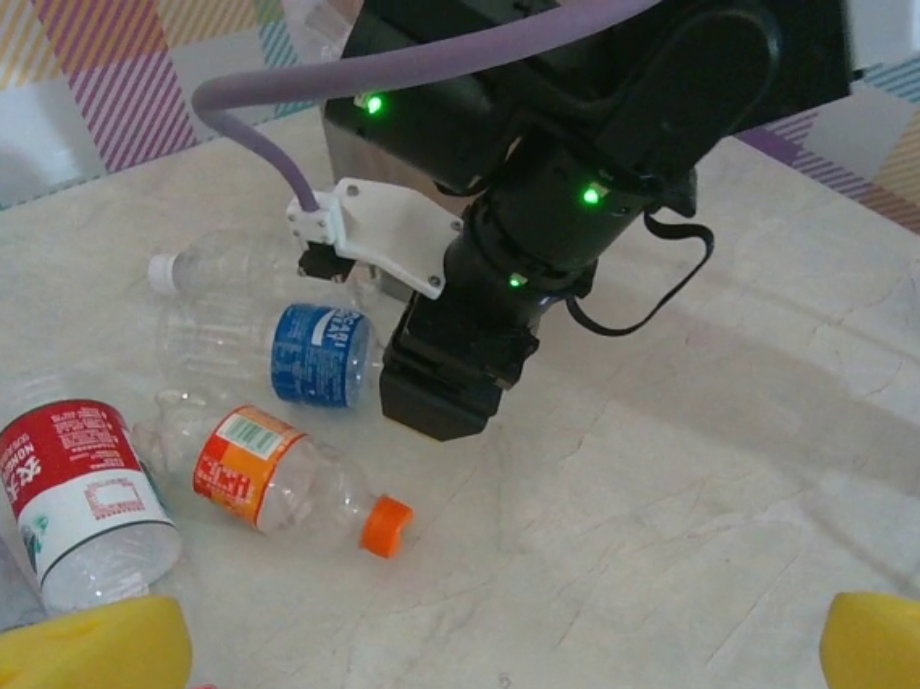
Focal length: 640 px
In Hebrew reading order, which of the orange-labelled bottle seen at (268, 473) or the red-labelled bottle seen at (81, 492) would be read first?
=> the orange-labelled bottle
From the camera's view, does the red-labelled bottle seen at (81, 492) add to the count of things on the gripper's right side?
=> no
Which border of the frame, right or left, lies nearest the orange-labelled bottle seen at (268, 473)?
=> left
